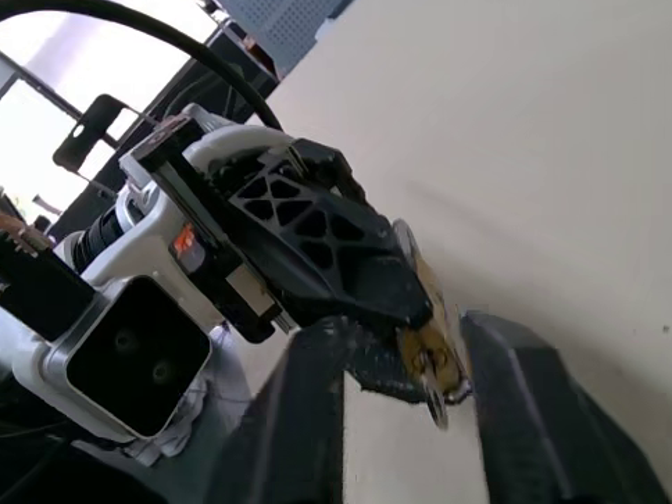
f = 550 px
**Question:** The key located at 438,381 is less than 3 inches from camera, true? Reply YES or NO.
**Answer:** NO

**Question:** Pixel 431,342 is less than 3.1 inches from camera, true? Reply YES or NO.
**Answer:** NO

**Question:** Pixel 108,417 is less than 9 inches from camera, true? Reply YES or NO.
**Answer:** YES

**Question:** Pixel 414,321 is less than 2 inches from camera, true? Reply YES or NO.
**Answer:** NO

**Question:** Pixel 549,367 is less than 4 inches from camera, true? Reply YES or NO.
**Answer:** YES

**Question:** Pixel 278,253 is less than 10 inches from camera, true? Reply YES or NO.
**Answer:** YES

